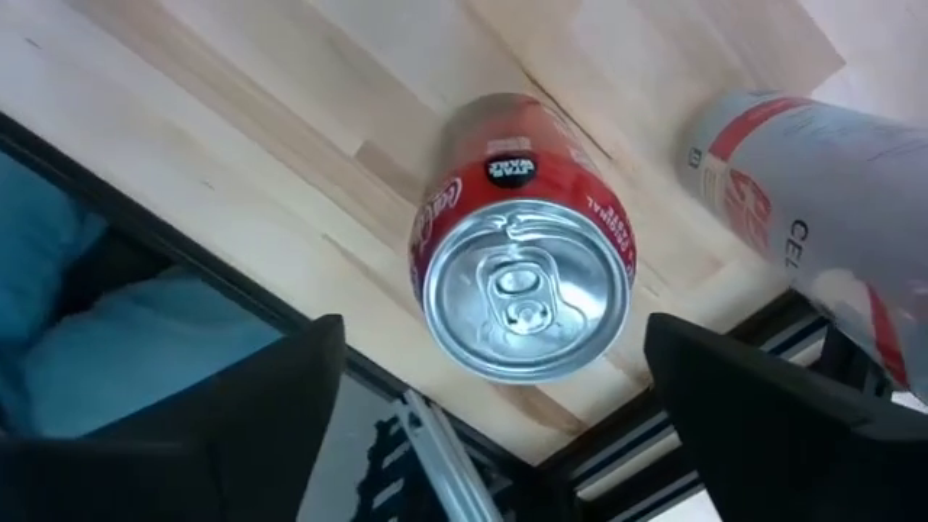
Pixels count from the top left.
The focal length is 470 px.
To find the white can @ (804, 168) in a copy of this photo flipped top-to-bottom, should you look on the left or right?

right

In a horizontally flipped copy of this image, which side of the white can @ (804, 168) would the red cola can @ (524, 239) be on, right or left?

right

